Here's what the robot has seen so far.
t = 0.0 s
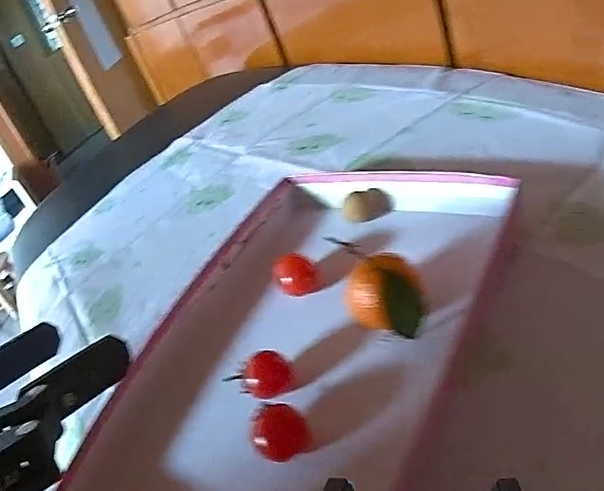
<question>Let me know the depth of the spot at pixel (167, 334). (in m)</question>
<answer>approximately 0.309 meters</answer>
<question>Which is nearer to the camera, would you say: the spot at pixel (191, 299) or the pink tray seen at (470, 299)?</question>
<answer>the pink tray seen at (470, 299)</answer>
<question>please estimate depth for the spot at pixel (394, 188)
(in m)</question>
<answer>approximately 0.339 meters</answer>
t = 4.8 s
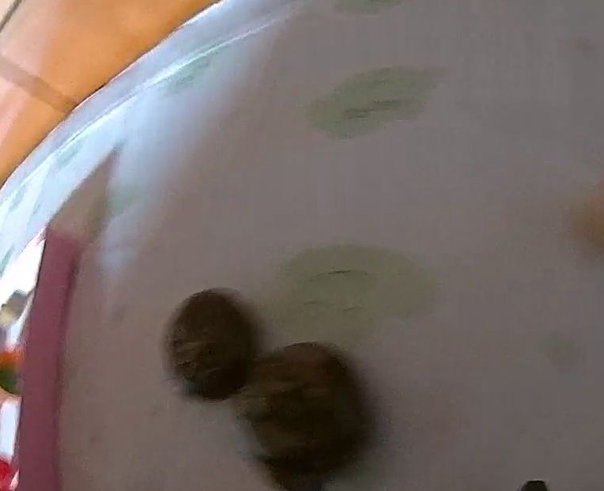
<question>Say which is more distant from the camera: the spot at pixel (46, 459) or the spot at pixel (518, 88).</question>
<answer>the spot at pixel (46, 459)</answer>
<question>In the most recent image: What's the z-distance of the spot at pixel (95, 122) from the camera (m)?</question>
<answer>approximately 0.469 meters</answer>
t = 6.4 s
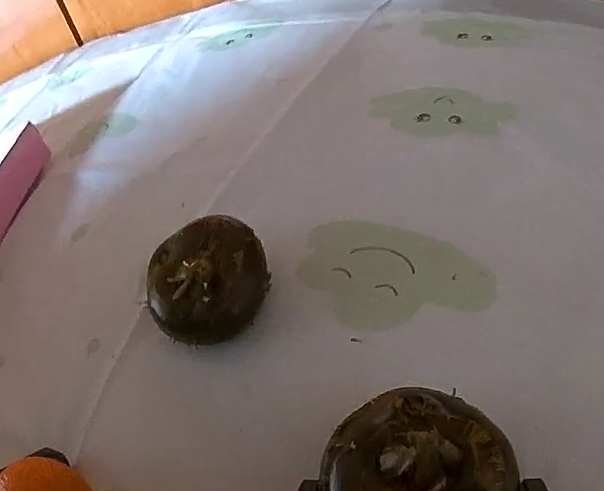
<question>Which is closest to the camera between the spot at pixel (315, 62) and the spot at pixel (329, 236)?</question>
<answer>the spot at pixel (329, 236)</answer>
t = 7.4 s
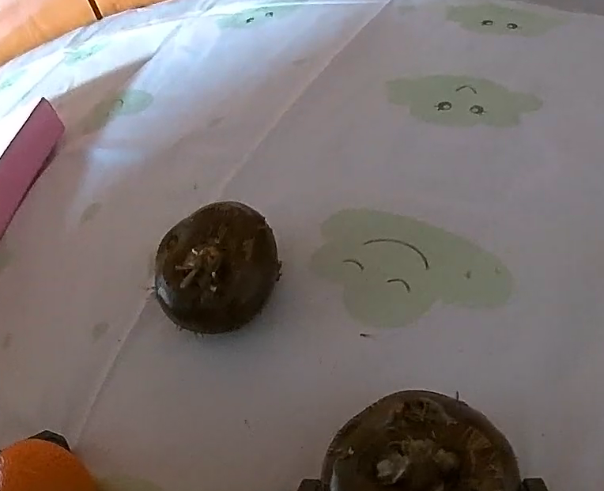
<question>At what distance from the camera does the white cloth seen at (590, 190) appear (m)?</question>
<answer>approximately 0.157 meters</answer>
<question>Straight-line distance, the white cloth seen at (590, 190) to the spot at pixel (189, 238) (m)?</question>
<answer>approximately 0.142 meters</answer>
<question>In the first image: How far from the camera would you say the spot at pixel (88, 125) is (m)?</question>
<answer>approximately 3.772 meters</answer>
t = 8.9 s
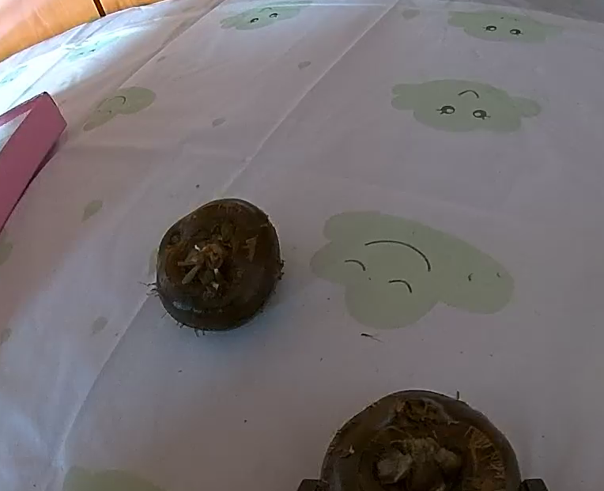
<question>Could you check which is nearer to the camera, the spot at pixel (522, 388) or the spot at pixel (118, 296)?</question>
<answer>the spot at pixel (522, 388)</answer>
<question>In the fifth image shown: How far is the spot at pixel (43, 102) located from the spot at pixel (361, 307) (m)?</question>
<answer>approximately 0.263 meters</answer>
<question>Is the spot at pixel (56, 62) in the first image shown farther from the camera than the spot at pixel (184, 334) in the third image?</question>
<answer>yes</answer>
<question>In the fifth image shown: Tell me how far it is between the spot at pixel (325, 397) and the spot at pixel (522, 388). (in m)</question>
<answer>approximately 0.056 meters</answer>
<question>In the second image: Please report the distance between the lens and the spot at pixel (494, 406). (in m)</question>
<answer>approximately 0.129 meters</answer>
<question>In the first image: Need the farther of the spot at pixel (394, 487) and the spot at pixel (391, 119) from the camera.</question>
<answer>the spot at pixel (391, 119)</answer>
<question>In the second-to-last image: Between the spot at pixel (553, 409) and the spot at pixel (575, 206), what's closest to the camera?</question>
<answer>the spot at pixel (553, 409)</answer>
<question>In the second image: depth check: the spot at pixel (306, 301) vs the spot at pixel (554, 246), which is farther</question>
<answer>the spot at pixel (306, 301)</answer>
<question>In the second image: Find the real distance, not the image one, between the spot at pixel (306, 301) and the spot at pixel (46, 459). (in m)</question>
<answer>approximately 0.208 meters</answer>
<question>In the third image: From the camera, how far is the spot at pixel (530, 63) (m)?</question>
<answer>approximately 0.233 meters</answer>
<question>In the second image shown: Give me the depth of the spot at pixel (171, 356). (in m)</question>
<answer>approximately 0.192 meters</answer>
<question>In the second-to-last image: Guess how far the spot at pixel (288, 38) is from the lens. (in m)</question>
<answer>approximately 0.289 meters</answer>
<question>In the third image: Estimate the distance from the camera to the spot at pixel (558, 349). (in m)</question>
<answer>approximately 0.125 meters</answer>
